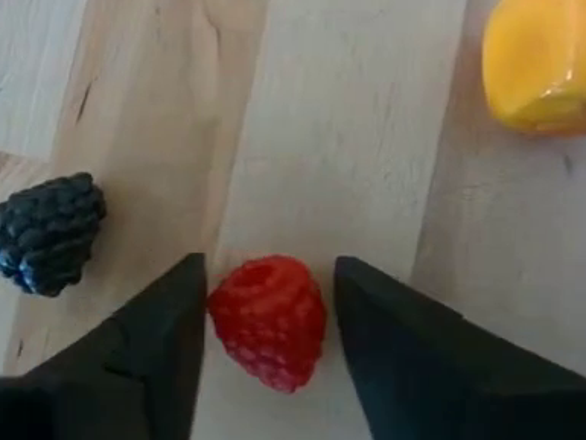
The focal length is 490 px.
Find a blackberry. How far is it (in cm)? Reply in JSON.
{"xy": [44, 233], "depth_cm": 9.8}
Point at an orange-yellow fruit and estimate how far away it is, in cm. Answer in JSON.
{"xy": [571, 49], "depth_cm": 8.0}
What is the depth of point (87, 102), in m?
0.113
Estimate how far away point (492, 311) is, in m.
0.104
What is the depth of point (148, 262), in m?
0.111
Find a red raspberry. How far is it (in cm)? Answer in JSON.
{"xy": [270, 322], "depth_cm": 9.6}
